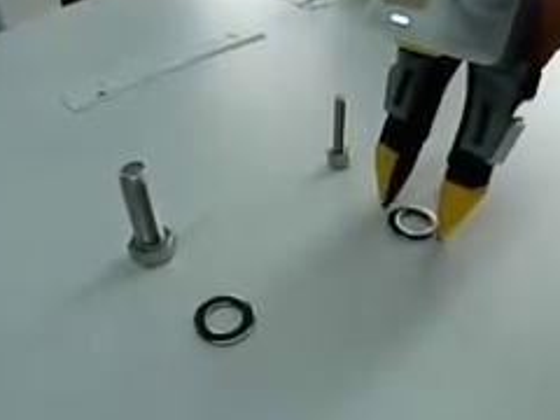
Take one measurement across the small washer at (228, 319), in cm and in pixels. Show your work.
True span ≈ 3.5 cm
Opposite edges: (194, 319), (255, 319)
Span in pixels = 255 - 194 = 61 px
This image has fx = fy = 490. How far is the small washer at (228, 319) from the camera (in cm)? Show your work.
Depth = focal length * true span / span in pixels = 490 * 3.5 / 61 = 28.1 cm
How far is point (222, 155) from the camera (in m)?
0.405
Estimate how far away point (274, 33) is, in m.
0.661
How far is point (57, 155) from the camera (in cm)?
40.8
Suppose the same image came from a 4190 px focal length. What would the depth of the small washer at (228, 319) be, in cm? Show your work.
Depth = focal length * true span / span in pixels = 4190 * 3.5 / 61 = 240.4 cm
